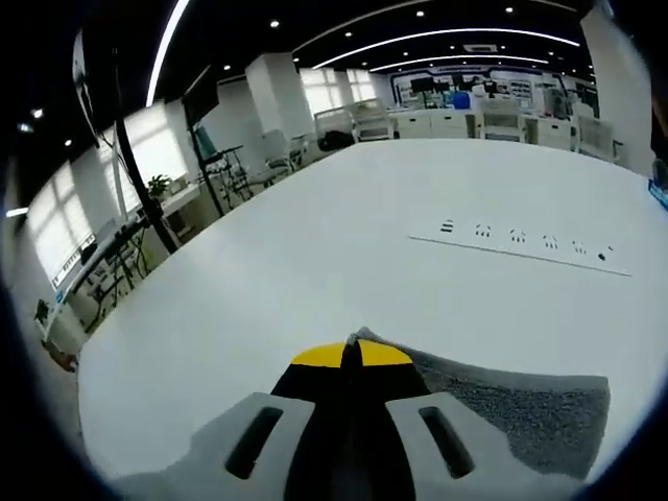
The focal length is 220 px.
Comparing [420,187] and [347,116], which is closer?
[420,187]

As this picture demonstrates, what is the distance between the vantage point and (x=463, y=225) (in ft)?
0.740

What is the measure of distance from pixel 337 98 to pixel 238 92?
261.9cm

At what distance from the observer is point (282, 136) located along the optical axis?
289.7 centimetres

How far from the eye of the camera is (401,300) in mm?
167

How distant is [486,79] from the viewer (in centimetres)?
353.1

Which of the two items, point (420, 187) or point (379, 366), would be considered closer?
point (379, 366)

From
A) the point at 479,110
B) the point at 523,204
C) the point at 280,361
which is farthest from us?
the point at 479,110

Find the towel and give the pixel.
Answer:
(511,402)

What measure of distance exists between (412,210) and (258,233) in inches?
9.48

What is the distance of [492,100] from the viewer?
163.4 cm

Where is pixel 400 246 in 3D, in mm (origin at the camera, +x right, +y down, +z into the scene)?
(58, 3, 224)

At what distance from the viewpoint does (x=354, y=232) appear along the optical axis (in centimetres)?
27.1

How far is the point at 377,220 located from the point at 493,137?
230.5 centimetres

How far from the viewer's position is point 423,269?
0.617 ft

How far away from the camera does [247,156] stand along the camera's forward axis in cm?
406.5

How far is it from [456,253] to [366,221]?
12.6 cm

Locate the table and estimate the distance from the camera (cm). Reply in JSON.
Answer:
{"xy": [313, 262], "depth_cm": 23.8}

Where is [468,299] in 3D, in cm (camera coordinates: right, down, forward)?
(9.5, 4.3, 14.8)

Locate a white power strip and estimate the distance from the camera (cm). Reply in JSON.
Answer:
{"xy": [519, 242], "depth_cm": 17.6}
